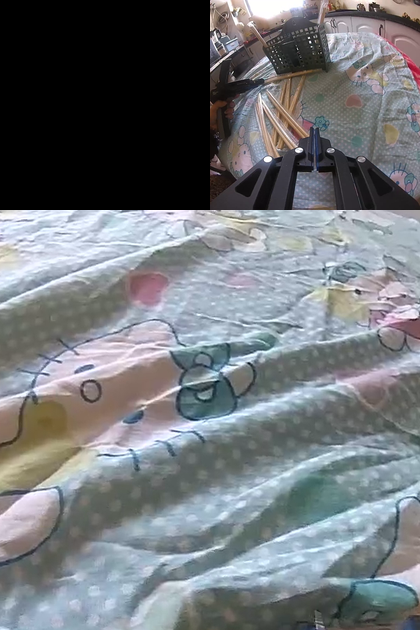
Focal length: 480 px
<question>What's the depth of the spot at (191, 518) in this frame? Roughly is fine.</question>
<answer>14 centimeters from the camera.</answer>
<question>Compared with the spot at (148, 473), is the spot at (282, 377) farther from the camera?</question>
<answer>Yes</answer>
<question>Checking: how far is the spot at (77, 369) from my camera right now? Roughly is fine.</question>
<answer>Roughly 18 centimeters from the viewpoint.</answer>
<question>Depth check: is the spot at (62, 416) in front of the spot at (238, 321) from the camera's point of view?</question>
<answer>Yes</answer>
